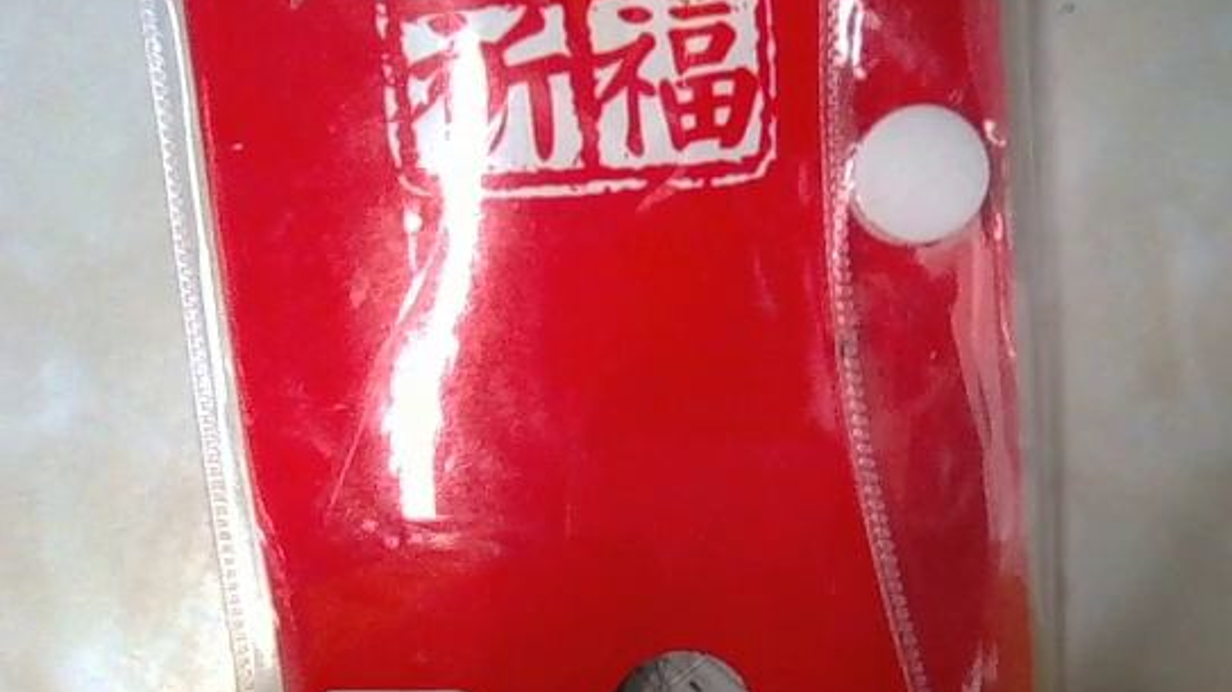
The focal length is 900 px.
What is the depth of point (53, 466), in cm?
9.9
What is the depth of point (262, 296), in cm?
8.8
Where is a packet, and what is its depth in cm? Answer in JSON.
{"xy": [616, 439], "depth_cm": 8.9}
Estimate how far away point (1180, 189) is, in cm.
8.9
